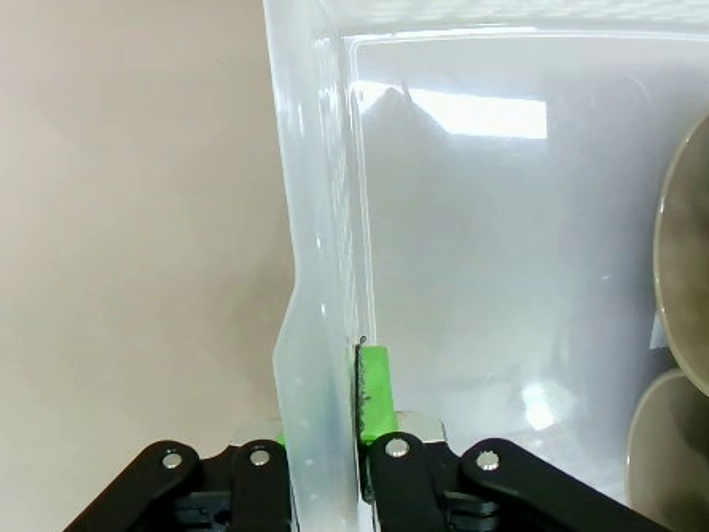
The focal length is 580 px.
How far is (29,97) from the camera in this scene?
7.04 inches

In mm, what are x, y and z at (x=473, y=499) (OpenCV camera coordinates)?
(21, 42, 96)

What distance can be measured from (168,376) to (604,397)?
6.86 inches

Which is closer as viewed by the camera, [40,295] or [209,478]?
[209,478]

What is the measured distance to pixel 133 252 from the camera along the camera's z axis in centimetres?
20.0

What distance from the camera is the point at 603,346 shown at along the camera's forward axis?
8.09 inches

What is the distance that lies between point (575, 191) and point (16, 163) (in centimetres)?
20.0

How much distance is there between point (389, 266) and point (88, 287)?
0.12 m

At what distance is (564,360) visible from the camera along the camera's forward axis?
0.21 metres

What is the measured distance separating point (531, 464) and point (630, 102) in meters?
0.13

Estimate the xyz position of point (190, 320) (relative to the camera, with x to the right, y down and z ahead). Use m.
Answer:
(-0.061, 0.021, 0.209)

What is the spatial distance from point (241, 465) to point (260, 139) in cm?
11.4

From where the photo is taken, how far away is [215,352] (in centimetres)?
21.4

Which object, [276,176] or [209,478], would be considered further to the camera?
[276,176]

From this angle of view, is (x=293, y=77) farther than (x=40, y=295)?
No

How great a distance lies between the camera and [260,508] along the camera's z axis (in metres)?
0.09

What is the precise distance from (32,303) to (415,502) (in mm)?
185

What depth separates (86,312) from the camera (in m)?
0.21

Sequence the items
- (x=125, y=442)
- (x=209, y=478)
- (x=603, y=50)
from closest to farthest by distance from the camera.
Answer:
1. (x=209, y=478)
2. (x=603, y=50)
3. (x=125, y=442)

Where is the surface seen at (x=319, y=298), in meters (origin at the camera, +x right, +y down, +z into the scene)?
(-0.007, 0.006, 0.112)

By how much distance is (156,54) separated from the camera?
17.3 centimetres

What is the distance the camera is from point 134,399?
22.4 cm

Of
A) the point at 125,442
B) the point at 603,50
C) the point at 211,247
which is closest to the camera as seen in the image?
the point at 603,50
